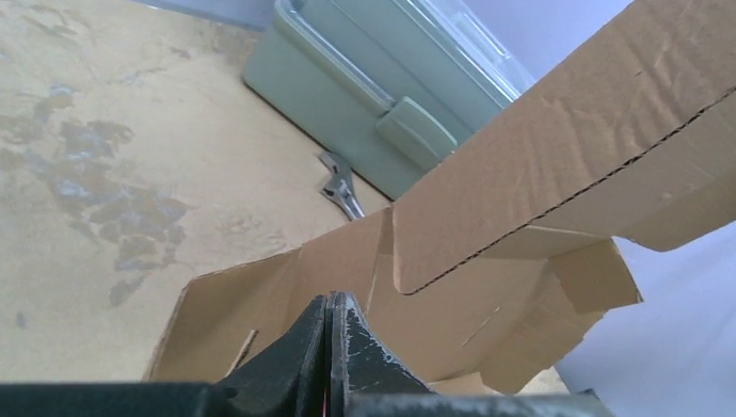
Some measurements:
Q: What depth does the camera see pixel (430, 58) at, in cm?
A: The distance between the lens and pixel (430, 58) is 51.1 cm.
Q: What distance separates pixel (430, 58) from pixel (489, 81), in cm?
A: The distance of pixel (430, 58) from pixel (489, 81) is about 7.2 cm.
Q: How much distance lies between pixel (349, 58) and pixel (324, 146), point to point, in cm?
A: The estimated distance from pixel (324, 146) to pixel (349, 58) is 12.5 cm.
